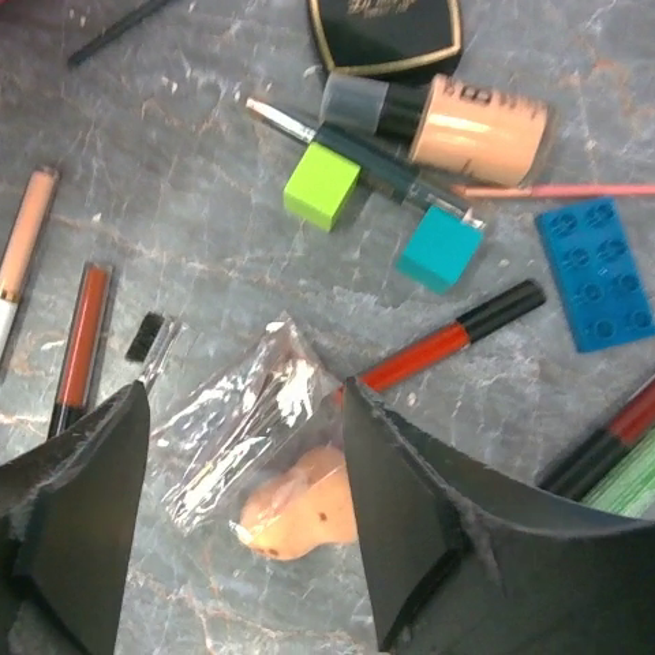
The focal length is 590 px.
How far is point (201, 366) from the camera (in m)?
0.270
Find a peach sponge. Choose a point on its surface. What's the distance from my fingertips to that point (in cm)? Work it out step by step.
Where the fingertips would meet: at (244, 396), depth ≈ 15.0 cm
Peach sponge: at (296, 511), depth ≈ 22.6 cm
Forward = object depth - fingertip depth = 22.6 - 15.0 = 7.6 cm
Right of the fingertips ≈ 1.9 cm
Down from the fingertips ≈ 5.3 cm
Straight-line distance = √(forward² + right² + down²) = √(7.6² + 1.9² + 5.3²) = 9.5 cm
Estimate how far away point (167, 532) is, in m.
0.262
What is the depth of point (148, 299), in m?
0.276
